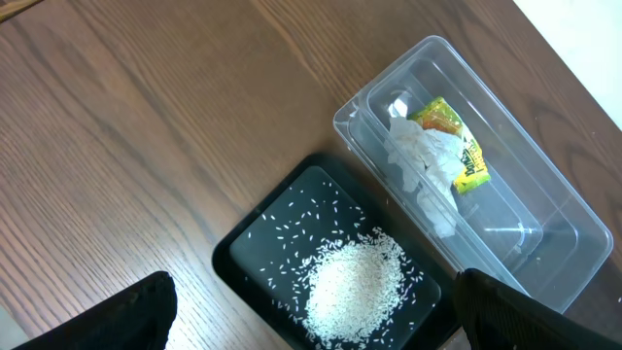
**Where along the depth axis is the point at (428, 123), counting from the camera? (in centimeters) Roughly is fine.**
The camera is 41 cm from the point at (428, 123).

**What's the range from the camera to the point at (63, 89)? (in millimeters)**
Roughly 385 mm from the viewpoint.

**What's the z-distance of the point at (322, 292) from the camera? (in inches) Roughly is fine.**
16 in or so.

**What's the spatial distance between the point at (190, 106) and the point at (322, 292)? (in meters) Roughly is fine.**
Just about 0.29 m.

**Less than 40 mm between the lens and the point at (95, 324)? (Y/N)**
N

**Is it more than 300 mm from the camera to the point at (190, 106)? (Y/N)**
Y

